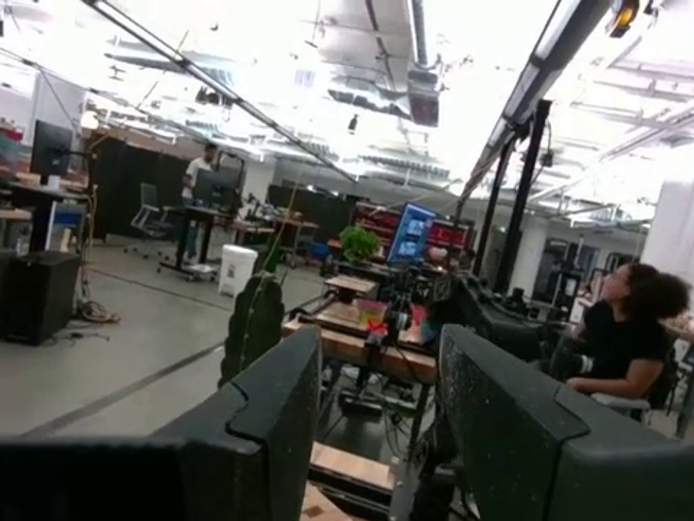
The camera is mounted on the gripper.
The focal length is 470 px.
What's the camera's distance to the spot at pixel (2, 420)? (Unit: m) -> In this image, the depth of the spot at pixel (2, 420) is roughly 2.32 m.
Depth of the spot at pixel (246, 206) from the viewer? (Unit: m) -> The distance from the camera to the spot at pixel (246, 206) is 5.91 m.
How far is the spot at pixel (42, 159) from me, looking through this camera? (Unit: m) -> Measured from the camera, the spot at pixel (42, 159) is 4.56 m away.
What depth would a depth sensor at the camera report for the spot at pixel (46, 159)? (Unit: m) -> In this image, the depth of the spot at pixel (46, 159) is roughly 4.58 m.
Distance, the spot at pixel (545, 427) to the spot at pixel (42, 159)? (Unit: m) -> Measured point to point, the spot at pixel (545, 427) and the spot at pixel (42, 159) are 5.51 m apart.
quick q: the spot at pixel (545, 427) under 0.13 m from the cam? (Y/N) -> Y
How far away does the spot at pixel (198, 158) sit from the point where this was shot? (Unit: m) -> The range from the camera to the spot at pixel (198, 158) is 5.88 m.
